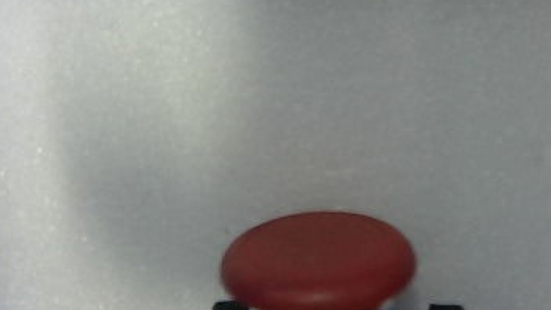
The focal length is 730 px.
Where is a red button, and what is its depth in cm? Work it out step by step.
Position in the image: (317, 269)
Opposite edges: (222, 269), (414, 269)
Apparent span = 414 - 222 = 192 px
True span: about 3.8 cm
Depth = focal length * true span / apparent span = 730 * 3.8 / 192 = 14.4 cm
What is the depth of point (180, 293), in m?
0.17
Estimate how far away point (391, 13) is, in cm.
15.6
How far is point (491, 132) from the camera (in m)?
0.16
